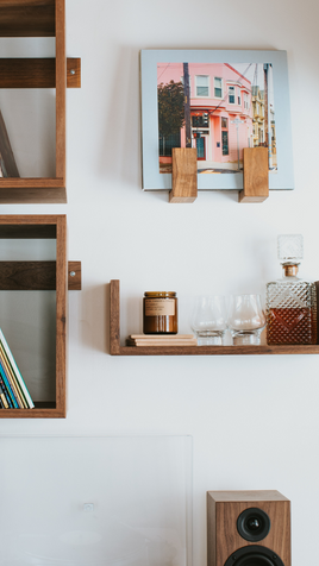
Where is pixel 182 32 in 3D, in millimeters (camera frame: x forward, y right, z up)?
(1642, 65, 704)

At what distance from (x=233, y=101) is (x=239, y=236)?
371mm

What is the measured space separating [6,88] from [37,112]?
11 cm

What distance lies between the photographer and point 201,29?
5.40ft

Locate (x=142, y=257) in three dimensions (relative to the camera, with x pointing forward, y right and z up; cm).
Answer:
(159, -5, 7)

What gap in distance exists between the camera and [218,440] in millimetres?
1559

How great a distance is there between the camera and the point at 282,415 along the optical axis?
1577 mm

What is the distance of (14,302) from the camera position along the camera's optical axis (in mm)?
1450

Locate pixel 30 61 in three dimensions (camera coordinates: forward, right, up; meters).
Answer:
(1.57, -0.35, 0.60)

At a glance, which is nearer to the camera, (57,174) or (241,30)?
(57,174)

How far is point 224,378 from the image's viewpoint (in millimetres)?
1578

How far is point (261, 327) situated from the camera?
1.47 metres

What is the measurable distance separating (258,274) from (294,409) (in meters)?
0.39

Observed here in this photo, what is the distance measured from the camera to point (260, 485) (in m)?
1.55

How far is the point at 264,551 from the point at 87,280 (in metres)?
0.82

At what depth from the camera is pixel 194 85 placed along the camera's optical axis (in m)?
1.61

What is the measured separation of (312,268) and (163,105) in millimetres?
613

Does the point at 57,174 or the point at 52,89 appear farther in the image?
the point at 52,89

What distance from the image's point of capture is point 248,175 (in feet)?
5.03

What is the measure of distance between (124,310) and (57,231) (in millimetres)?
335

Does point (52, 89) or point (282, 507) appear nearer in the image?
point (282, 507)
